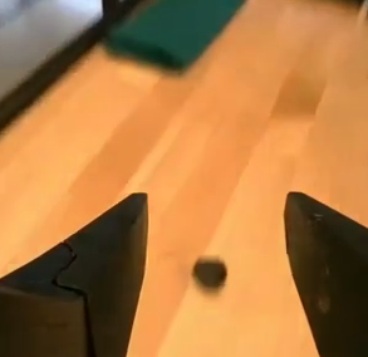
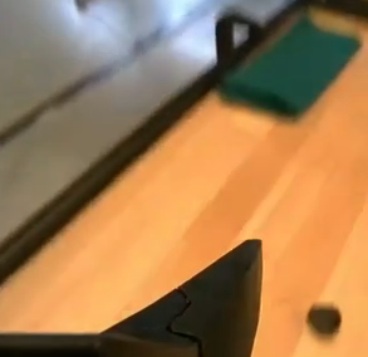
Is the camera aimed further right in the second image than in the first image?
no
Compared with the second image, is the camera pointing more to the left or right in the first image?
right
